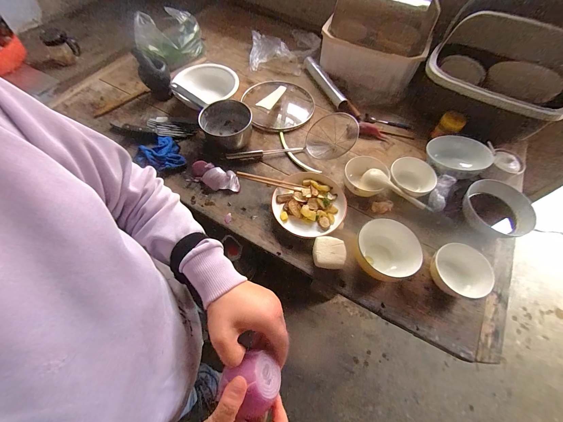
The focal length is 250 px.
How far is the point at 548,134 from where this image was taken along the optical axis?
3.905 feet

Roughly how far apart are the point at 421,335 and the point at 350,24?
1.15m

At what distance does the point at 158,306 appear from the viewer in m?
0.26

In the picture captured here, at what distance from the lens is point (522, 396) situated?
3.849 feet

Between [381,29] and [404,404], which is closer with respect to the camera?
[381,29]

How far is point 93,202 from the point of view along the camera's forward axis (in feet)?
0.70

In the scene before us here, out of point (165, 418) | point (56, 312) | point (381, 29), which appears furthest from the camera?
point (381, 29)

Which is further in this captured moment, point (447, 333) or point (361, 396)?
point (361, 396)

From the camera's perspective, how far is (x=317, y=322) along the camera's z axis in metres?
1.30

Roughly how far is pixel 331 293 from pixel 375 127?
0.84m

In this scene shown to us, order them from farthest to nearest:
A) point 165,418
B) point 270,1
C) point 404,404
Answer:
point 270,1, point 404,404, point 165,418

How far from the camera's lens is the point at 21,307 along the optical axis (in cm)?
16.1

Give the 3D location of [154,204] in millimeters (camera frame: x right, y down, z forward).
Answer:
(-171, -9, 332)

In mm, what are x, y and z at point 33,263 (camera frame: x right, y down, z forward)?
(-171, 36, 171)

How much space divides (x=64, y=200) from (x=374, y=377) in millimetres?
1397

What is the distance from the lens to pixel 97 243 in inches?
8.05

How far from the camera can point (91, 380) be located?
0.19 metres

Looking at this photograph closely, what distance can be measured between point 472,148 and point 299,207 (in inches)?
23.78

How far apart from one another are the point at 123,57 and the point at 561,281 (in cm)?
264.6

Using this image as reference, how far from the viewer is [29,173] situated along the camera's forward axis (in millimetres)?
177

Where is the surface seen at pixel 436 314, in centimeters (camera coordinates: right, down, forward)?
(37.7, 25.2, 60.3)

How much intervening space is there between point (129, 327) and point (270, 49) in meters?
1.18

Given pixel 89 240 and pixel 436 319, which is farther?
pixel 436 319
